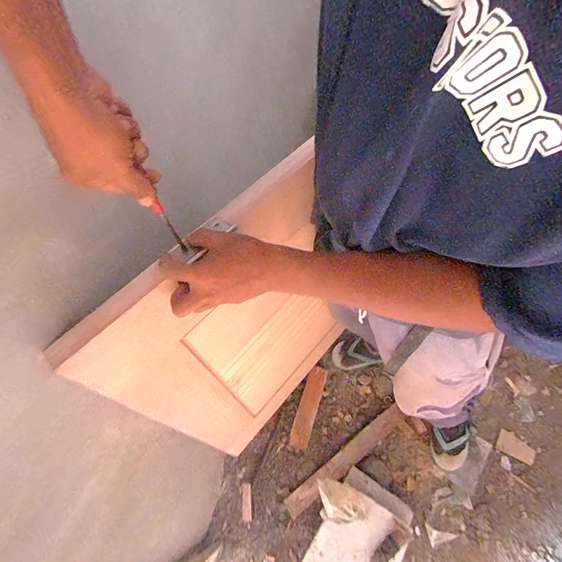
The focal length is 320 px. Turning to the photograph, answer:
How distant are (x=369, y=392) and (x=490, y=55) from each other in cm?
111.5

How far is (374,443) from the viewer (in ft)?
3.486

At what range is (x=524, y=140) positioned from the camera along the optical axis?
0.168 meters

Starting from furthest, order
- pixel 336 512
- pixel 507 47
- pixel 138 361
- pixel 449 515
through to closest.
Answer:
pixel 449 515 → pixel 336 512 → pixel 138 361 → pixel 507 47

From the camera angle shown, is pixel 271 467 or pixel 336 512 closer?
pixel 336 512

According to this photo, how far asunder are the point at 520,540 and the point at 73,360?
3.897 feet

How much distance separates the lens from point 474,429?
107.1cm

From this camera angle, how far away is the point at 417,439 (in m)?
1.062

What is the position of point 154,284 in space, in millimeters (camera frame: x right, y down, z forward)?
(-152, 4, 386)

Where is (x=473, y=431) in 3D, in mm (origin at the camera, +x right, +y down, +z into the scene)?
(640, 502, 1067)

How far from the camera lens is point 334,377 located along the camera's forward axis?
1.169 m

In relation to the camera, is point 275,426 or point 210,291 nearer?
point 210,291

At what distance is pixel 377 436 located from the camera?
3.507 feet

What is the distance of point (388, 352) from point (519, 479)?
0.803 meters

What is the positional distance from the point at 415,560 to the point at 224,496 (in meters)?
0.572

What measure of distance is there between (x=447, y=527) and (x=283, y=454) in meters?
0.505

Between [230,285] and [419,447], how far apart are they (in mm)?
1011

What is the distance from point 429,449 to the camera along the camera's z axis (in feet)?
3.400

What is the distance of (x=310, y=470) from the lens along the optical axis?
102.1 cm

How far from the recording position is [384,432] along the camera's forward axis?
1.075 metres

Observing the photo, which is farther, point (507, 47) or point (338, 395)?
point (338, 395)

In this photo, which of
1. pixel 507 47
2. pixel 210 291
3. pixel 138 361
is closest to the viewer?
pixel 507 47

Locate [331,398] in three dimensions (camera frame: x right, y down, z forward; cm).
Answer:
(17.9, 41.7, 113.5)
